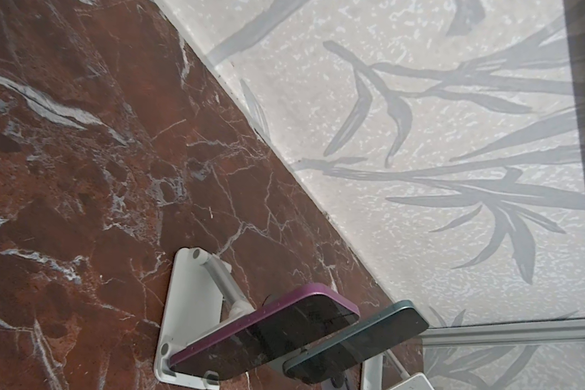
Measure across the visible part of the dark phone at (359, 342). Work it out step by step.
Actual span: about 14.8 cm
Endpoints: (291, 378), (419, 312)
Apparent span = sqrt((419 - 291)^2 + (378 - 312)^2) = 144 px
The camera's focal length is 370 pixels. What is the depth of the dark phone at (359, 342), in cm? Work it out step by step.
Depth = focal length * actual span / apparent span = 370 * 14.8 / 144 = 38.0 cm
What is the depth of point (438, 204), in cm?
61.1
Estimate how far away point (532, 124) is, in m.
0.475
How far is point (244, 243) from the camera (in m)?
0.436
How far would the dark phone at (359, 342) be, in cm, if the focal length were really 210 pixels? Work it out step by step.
Depth = focal length * actual span / apparent span = 210 * 14.8 / 144 = 21.6 cm
